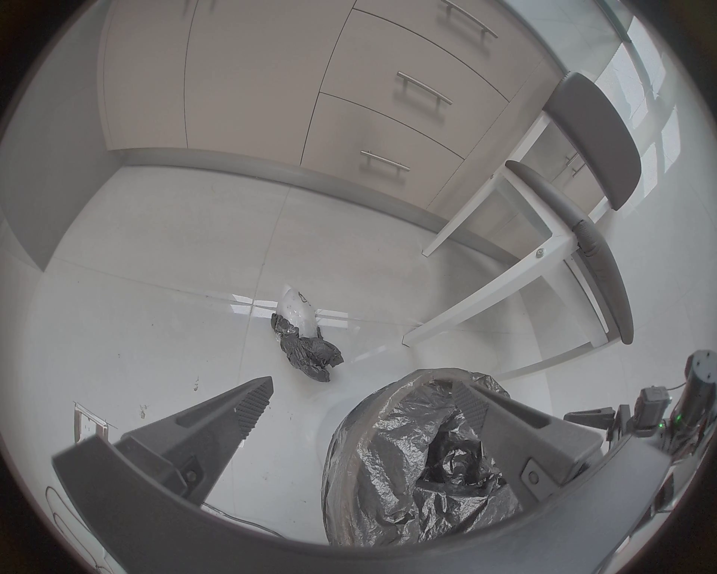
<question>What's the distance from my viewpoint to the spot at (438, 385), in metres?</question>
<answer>0.183 metres</answer>
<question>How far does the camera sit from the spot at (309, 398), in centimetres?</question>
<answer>34.1 centimetres</answer>
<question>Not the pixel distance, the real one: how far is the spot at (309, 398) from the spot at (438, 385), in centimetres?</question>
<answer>26.6 centimetres</answer>
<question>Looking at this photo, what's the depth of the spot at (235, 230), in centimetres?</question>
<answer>45.4 centimetres</answer>
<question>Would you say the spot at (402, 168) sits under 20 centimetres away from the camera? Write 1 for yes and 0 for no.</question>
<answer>0</answer>
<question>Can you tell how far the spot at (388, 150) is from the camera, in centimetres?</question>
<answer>47.6 centimetres</answer>
